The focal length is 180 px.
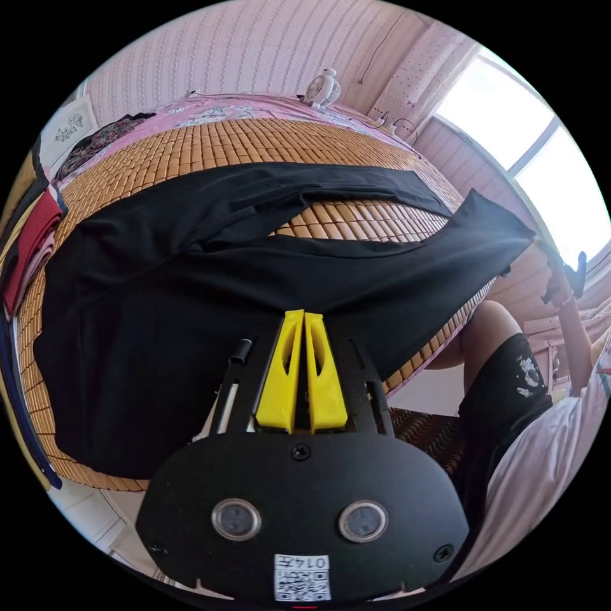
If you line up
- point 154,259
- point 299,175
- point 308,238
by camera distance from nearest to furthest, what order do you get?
point 154,259 < point 308,238 < point 299,175

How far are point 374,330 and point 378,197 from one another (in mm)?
352

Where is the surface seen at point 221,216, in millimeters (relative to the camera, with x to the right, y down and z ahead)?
(-125, -140, 223)

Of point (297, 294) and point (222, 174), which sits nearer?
point (297, 294)

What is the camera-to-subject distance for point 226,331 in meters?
0.180

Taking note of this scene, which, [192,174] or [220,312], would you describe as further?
[192,174]

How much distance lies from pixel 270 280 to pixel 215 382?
5.12 inches

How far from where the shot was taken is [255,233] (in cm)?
24.1

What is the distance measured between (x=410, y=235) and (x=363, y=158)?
15.09 inches

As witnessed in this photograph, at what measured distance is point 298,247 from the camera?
9.32 inches

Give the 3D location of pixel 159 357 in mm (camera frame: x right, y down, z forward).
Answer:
(-156, 49, 148)

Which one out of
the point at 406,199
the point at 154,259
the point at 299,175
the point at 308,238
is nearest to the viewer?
the point at 154,259

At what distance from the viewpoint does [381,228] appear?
0.334 m

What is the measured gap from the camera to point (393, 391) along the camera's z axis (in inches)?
8.56

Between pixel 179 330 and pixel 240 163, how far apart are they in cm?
38.5

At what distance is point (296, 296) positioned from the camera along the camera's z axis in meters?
0.216

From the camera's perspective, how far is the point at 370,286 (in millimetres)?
247

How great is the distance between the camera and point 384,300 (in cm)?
25.2

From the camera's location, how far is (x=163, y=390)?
0.139 metres

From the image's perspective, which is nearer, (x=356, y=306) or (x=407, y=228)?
(x=356, y=306)

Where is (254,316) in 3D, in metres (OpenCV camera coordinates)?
(-0.059, 0.005, 0.195)

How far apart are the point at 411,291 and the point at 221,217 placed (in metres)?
0.324

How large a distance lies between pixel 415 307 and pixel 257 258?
10.04 inches
